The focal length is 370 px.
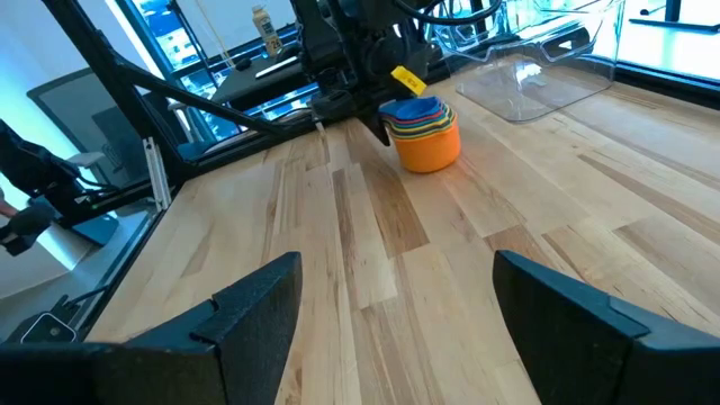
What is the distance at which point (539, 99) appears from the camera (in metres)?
0.478

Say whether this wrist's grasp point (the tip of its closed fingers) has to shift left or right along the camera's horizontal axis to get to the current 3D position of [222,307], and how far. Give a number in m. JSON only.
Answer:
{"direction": "left", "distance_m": 0.038}

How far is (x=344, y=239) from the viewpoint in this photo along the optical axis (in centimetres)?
40.6

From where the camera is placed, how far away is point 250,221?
1.691ft

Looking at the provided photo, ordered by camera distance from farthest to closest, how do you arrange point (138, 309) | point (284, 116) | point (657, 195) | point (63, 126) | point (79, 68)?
1. point (79, 68)
2. point (63, 126)
3. point (284, 116)
4. point (138, 309)
5. point (657, 195)

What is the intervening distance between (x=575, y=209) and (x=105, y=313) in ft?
1.775

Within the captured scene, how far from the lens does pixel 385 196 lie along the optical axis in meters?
0.446

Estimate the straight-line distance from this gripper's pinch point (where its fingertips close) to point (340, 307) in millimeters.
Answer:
228

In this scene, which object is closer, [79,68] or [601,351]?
[601,351]

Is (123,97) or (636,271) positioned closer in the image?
(636,271)

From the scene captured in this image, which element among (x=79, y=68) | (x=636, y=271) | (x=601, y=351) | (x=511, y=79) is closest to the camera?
(x=601, y=351)

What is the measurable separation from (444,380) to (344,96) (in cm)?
32.0

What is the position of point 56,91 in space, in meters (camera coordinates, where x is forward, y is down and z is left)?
(1.841, -0.574, 1.587)

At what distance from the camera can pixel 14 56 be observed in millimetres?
1874

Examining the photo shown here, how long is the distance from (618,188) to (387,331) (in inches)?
9.56

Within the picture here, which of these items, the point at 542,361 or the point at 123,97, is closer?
the point at 542,361

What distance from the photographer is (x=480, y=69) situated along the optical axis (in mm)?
527

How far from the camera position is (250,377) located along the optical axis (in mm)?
71

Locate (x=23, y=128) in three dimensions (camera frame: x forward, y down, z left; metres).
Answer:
(1.699, -0.355, 1.623)

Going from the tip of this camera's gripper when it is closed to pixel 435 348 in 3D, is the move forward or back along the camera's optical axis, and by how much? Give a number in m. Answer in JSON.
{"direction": "forward", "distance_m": 0.151}

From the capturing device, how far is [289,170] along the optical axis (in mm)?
615

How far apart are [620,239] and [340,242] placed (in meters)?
0.258

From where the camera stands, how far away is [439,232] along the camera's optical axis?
1.183 ft

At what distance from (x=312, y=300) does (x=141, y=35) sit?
12.505ft

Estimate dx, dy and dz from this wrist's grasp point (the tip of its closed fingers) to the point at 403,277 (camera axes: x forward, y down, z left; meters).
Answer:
(0.218, 0.047, -0.022)

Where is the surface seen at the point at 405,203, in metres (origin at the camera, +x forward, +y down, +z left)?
(0.421, -0.001, -0.044)

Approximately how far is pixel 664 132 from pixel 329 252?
36.8 cm
